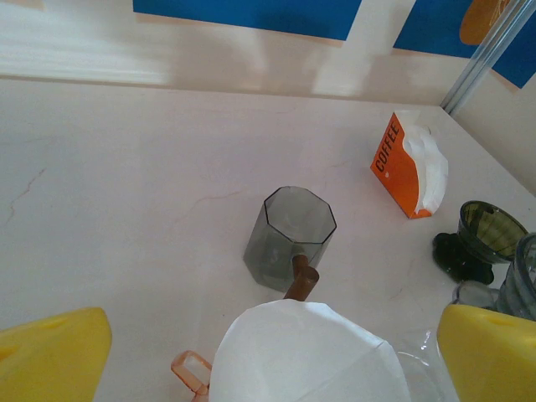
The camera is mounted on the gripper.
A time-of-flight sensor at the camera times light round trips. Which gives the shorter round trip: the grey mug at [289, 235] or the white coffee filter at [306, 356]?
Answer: the white coffee filter
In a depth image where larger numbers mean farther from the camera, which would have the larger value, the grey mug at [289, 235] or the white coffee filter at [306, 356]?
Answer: the grey mug
